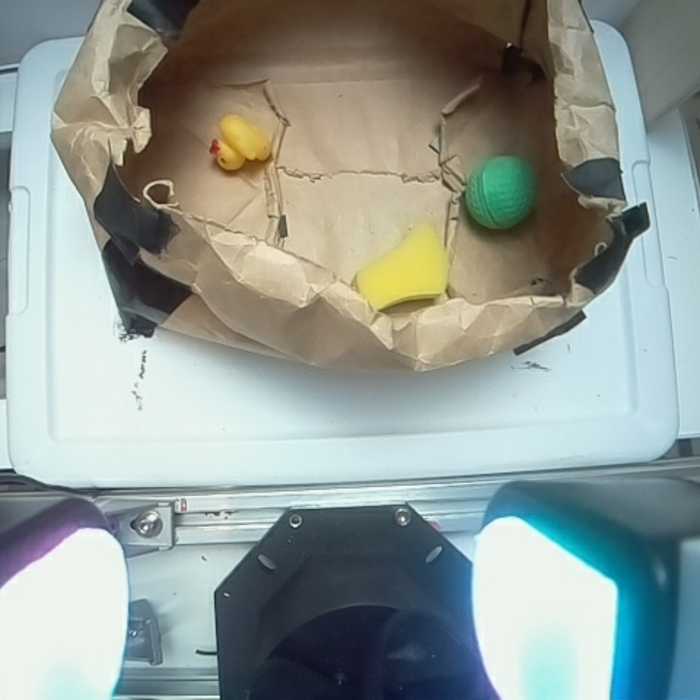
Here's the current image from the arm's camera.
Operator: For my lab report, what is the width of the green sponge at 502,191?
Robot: 3.9 cm.
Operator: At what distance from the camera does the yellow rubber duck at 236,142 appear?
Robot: 28.7 cm.
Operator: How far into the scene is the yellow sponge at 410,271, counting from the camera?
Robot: 27.1 cm.
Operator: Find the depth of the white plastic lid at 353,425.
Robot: 28.6 cm.
